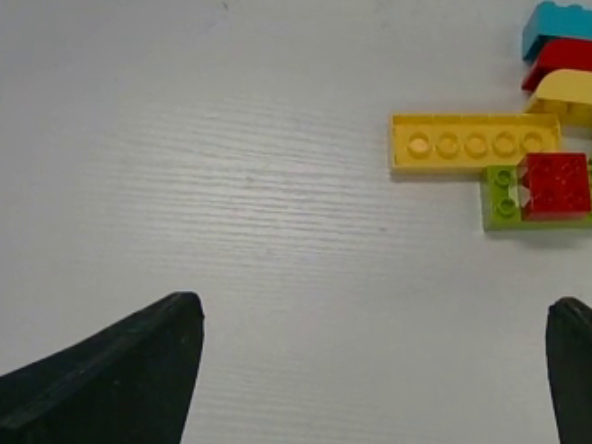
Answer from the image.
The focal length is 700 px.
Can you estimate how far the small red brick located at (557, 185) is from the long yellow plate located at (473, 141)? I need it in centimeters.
~5.6 cm.
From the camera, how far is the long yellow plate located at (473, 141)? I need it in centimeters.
~36.8 cm.
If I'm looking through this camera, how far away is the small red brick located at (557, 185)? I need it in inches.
~13.1 in.
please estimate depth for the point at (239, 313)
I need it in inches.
~14.2 in.
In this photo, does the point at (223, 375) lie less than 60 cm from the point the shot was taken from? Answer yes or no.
Yes.
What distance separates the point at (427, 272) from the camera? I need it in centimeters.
~36.2 cm.
